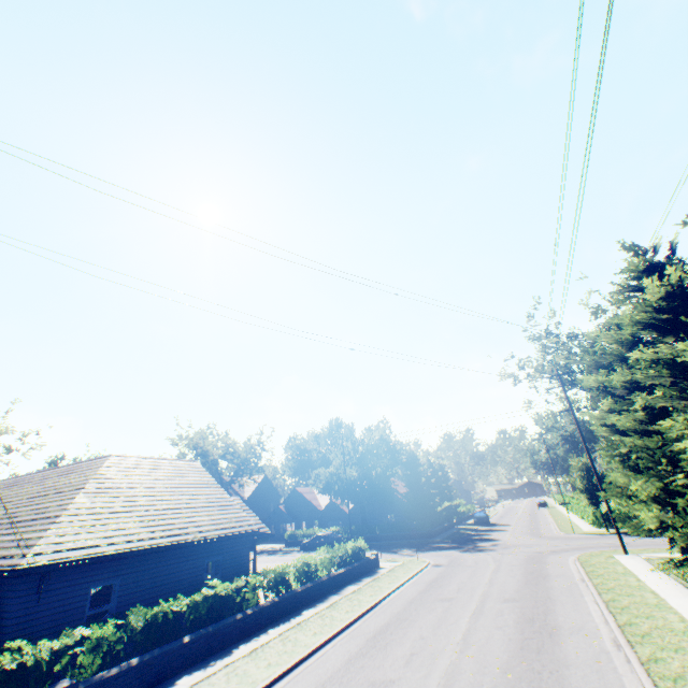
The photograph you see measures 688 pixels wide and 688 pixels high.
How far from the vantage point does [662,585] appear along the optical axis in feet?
45.7

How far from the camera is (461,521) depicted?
53406mm

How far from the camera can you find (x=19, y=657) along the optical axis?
27.0 feet

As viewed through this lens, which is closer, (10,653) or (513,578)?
(10,653)

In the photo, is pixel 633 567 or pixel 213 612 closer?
pixel 213 612

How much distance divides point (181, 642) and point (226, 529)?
646cm

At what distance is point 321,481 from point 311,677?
112 ft

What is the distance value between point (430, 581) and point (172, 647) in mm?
13680

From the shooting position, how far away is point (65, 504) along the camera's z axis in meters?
13.7

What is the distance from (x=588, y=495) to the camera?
30.9 m

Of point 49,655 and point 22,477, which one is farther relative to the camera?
point 22,477

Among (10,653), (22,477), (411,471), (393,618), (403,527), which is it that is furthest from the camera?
(411,471)

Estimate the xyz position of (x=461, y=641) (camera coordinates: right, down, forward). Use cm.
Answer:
(372, 939, 1087)

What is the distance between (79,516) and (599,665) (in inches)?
676

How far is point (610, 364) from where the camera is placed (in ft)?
70.0

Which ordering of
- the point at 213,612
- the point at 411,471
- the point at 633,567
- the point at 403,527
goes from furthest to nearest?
the point at 411,471 > the point at 403,527 > the point at 633,567 > the point at 213,612

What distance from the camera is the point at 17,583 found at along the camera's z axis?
10.2 m

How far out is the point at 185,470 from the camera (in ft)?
68.3

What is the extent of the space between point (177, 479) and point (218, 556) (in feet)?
16.5

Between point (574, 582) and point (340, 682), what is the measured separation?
13.0 metres

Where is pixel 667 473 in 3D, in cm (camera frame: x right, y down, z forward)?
(1367, 548, 1455)

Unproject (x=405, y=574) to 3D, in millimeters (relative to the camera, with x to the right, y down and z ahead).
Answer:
(3734, 13930, 20781)

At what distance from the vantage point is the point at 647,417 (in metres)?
15.0
